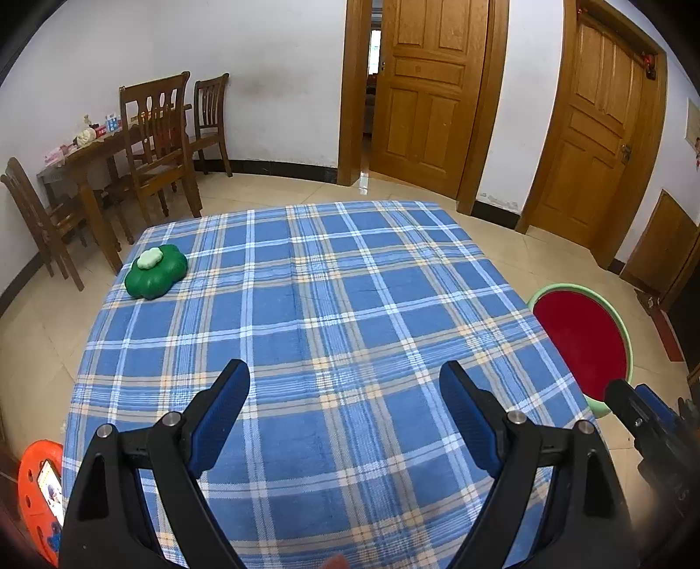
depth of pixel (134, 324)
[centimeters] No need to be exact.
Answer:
About 24cm.
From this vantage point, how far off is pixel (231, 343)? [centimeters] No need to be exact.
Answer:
About 24cm.
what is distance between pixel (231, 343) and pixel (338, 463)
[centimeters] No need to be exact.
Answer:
About 15cm.
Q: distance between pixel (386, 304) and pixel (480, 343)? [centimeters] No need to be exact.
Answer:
About 11cm.
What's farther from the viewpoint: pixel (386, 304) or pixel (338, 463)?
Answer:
Pixel (386, 304).
